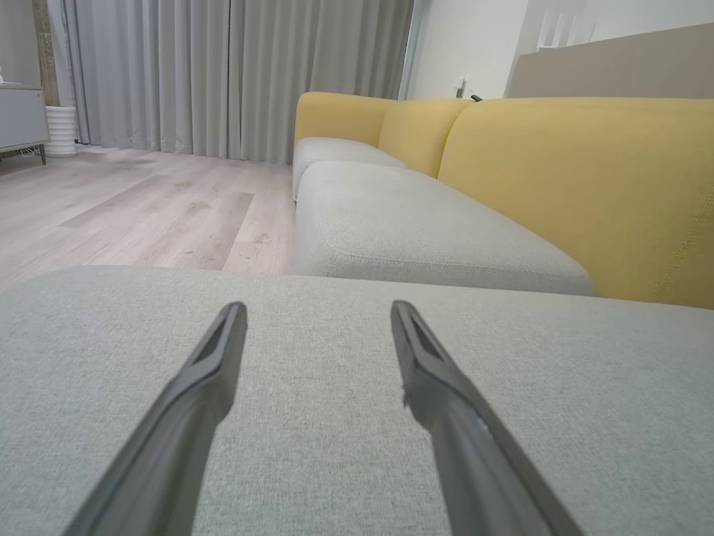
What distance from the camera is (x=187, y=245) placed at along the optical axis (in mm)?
1375

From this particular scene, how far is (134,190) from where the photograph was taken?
1980mm

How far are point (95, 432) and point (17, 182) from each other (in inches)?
95.60

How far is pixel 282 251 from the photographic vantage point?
4.791ft

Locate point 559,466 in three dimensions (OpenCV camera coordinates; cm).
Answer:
(12.1, 11.8, 22.1)

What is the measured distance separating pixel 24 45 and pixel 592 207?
355.1 centimetres

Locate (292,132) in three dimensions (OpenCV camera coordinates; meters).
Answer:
(-0.616, -1.287, 3.460)

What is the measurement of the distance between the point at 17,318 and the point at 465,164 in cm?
141.8

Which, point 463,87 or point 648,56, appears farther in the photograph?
point 463,87

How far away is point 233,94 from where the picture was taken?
3242 millimetres

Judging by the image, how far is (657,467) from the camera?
0.232m

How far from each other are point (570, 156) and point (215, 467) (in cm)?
101.6

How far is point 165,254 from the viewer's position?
125.4cm

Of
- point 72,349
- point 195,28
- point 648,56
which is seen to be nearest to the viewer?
point 72,349

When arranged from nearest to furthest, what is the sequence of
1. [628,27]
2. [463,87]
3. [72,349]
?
[72,349]
[628,27]
[463,87]

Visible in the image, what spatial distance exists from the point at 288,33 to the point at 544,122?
2881 mm

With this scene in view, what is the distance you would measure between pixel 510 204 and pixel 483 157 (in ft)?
0.892

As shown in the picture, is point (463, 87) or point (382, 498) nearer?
point (382, 498)

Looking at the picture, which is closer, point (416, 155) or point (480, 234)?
point (480, 234)

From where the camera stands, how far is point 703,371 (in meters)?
0.352

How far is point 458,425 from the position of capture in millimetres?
69

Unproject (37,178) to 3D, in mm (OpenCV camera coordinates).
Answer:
(-1884, -539, 1928)

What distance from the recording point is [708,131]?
0.655m
